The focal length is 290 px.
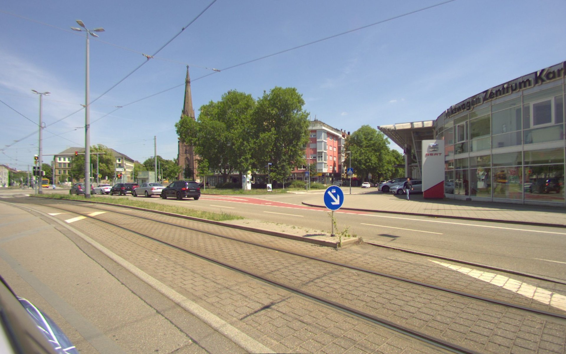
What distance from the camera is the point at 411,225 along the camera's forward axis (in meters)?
10.4

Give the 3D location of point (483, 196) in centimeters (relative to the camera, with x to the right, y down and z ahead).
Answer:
(1384, 138, 1990)

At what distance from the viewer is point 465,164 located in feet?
78.5

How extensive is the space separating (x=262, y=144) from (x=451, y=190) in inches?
1177

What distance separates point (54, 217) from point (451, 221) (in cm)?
1678

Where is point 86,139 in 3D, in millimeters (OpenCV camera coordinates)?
(-16172, -2979, 24797)

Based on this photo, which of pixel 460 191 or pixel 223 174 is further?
pixel 223 174

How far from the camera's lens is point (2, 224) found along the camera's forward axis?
11.0 meters

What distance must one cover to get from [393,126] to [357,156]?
152 ft

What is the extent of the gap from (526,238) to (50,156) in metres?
51.4

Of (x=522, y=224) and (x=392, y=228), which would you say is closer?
(x=392, y=228)

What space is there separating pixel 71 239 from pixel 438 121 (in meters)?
29.2

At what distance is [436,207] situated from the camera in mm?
16300

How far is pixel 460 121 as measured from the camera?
80.3ft

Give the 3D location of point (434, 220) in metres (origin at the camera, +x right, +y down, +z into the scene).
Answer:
(6.41, 1.78, 12.06)

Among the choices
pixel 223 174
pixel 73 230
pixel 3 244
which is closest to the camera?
pixel 3 244

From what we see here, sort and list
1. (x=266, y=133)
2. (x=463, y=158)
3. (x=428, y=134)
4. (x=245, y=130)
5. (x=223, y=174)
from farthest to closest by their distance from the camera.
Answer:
(x=223, y=174) → (x=245, y=130) → (x=266, y=133) → (x=428, y=134) → (x=463, y=158)

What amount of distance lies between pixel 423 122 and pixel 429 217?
844 inches

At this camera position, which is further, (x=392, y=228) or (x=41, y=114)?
(x=41, y=114)

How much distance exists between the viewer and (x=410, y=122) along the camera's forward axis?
105 ft

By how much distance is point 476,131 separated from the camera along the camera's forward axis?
24.1 metres

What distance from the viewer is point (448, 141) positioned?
2537 cm

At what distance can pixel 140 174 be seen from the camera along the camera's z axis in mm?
74025
